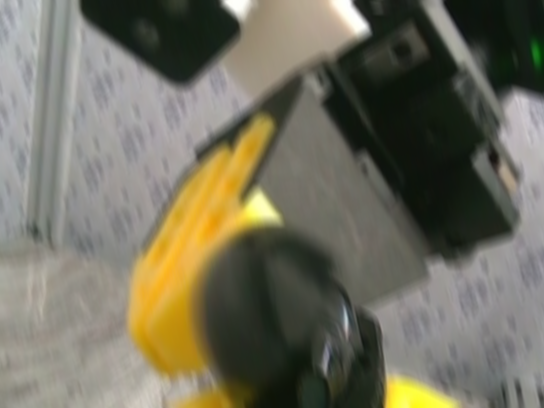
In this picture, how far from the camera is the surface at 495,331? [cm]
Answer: Estimated at 67.9 centimetres.
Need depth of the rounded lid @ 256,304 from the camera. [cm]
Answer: I'd estimate 6.6 centimetres.
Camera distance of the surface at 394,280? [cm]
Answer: 12.2 centimetres from the camera.
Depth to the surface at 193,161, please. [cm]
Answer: Maybe 76.6 centimetres.
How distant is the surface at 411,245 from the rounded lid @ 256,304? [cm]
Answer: roughly 7.3 centimetres
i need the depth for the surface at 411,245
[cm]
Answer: Estimated at 13.0 centimetres.
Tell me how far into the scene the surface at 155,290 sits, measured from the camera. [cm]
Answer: Roughly 10.8 centimetres.
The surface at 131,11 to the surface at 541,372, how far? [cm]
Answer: ~70.6 centimetres
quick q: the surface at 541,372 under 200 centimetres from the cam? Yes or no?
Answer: yes
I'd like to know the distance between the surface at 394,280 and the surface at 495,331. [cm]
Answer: It comes to 63.2 centimetres.
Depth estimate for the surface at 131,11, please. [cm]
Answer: Close to 13.9 centimetres.
